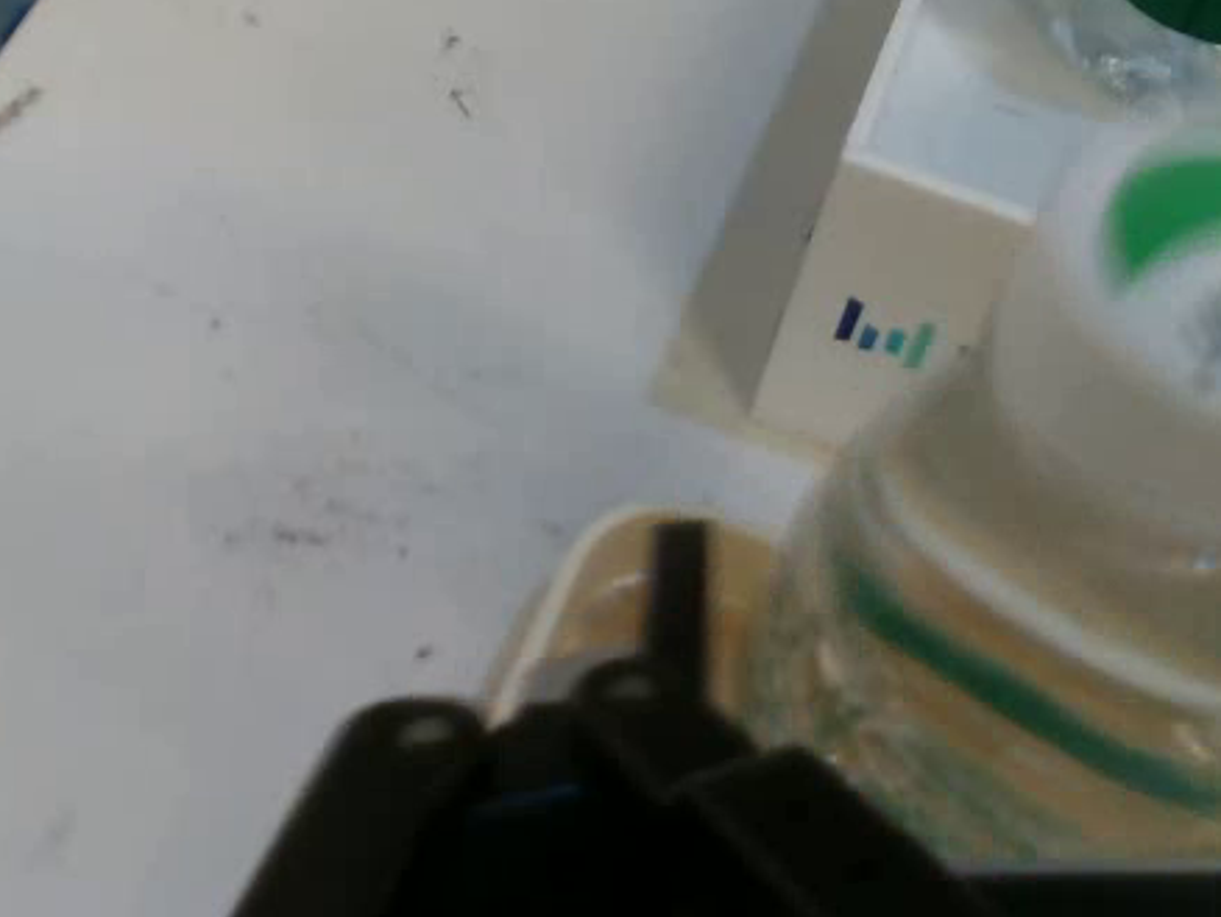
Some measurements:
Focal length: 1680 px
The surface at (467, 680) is 0 millimetres above the table.
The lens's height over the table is 288 millimetres.
